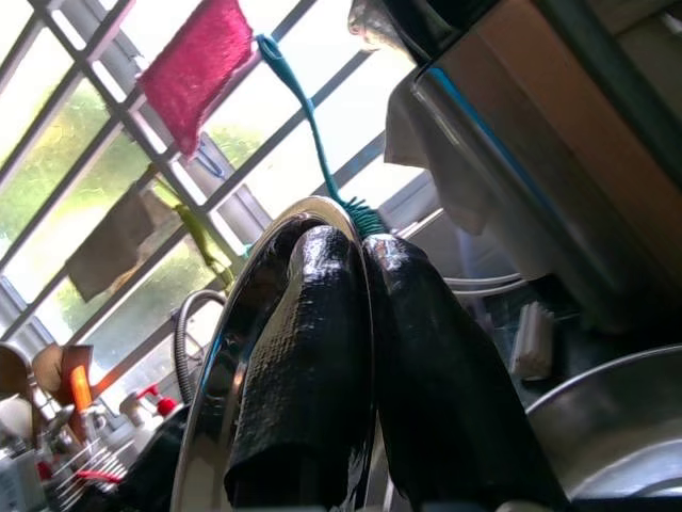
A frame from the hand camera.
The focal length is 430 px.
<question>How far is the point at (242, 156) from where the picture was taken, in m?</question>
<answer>0.660 meters</answer>
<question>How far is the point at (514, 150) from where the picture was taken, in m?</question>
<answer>0.276 meters</answer>
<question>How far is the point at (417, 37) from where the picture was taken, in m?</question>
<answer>0.296 meters</answer>
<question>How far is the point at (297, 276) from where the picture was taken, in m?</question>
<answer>0.075 meters</answer>
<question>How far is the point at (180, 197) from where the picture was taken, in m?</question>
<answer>0.687 meters</answer>
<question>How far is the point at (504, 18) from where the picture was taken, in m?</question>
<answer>0.255 meters</answer>
